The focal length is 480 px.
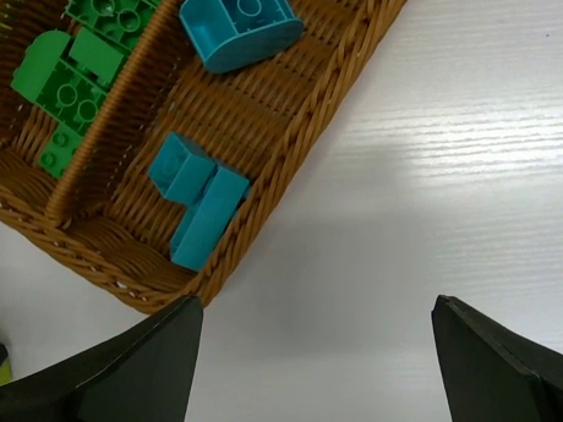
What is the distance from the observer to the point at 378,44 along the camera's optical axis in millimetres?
296

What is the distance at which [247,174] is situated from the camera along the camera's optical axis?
1.034 feet

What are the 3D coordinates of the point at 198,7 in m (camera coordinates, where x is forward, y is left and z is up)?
(0.262, 0.043, 0.107)

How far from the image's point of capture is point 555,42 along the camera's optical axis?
274 millimetres

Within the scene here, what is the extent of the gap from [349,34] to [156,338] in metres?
0.189

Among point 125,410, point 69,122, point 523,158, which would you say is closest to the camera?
point 125,410

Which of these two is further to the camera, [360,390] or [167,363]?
[360,390]

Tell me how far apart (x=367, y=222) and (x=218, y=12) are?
0.491 feet

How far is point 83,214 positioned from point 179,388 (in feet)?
0.716

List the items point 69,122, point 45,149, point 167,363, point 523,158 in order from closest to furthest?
point 167,363 → point 523,158 → point 69,122 → point 45,149

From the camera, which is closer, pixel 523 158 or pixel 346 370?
pixel 523 158

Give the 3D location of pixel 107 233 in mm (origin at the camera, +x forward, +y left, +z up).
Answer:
(318, 111, -14)

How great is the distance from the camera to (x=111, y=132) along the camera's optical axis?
0.944 feet

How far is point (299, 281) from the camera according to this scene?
0.322 metres

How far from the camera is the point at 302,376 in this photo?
328 millimetres

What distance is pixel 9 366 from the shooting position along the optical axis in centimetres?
37.6

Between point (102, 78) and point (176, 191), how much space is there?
0.266 ft

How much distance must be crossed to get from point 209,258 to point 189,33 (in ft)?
0.401

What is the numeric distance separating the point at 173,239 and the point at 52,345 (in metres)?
0.140

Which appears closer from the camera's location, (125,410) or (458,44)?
(125,410)

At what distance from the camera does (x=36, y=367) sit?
0.372 metres

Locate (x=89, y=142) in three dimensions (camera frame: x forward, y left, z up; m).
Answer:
(0.275, 0.104, 0.037)

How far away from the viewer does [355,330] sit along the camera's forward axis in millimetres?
317
